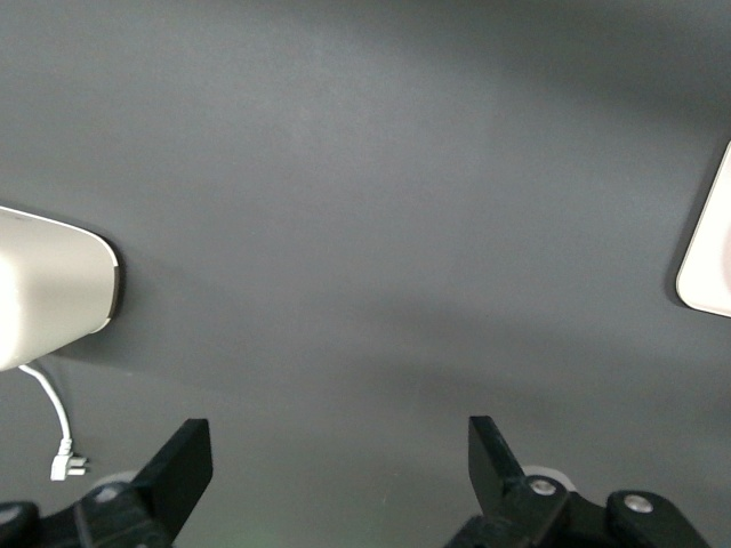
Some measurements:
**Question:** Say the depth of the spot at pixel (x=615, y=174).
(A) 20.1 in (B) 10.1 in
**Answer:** A

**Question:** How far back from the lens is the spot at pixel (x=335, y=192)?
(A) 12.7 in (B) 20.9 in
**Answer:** B

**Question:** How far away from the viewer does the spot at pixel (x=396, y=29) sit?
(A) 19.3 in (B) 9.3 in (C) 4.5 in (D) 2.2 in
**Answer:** A

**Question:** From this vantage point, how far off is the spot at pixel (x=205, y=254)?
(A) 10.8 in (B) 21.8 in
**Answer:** B

